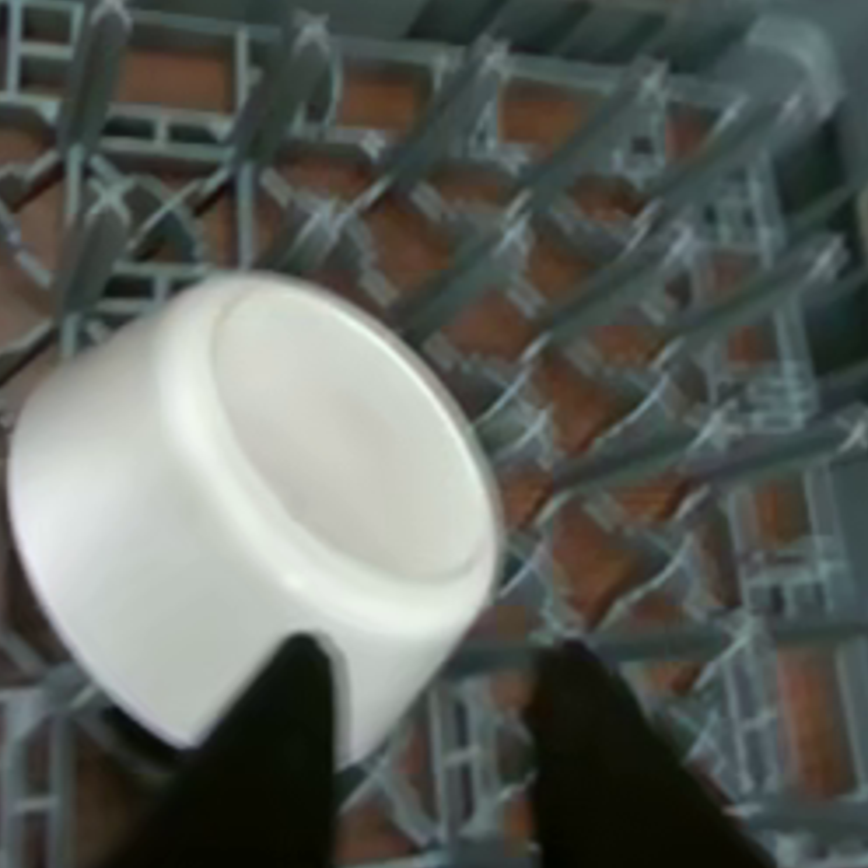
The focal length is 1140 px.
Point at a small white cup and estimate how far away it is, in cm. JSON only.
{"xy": [250, 481], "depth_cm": 22.6}
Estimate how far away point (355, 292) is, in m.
0.364
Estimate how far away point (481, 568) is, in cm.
25.7
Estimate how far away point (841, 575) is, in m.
0.371
